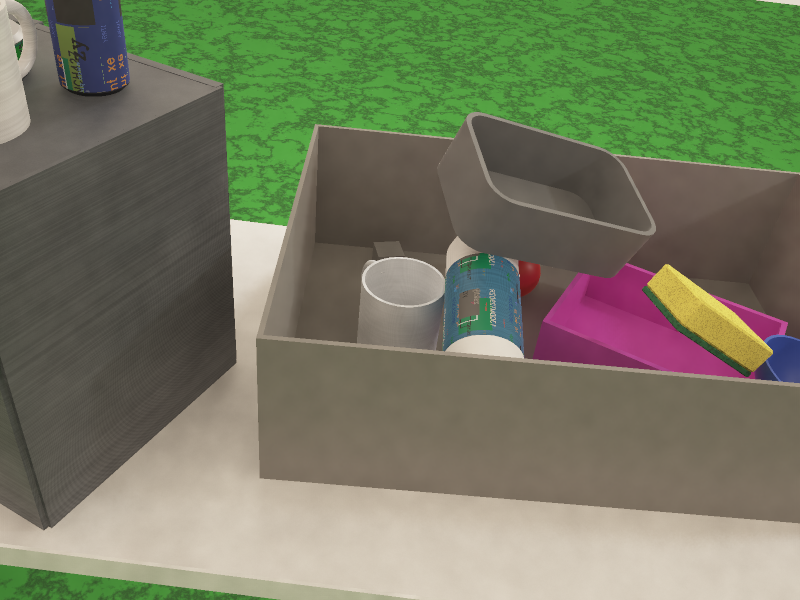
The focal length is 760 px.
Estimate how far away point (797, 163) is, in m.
2.940
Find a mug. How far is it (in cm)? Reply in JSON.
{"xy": [400, 290], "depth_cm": 85.1}
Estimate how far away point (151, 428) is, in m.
0.720
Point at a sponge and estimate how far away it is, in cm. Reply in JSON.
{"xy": [706, 321], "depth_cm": 67.4}
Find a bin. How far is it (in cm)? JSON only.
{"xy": [546, 184], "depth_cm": 87.8}
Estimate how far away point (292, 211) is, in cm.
75.4
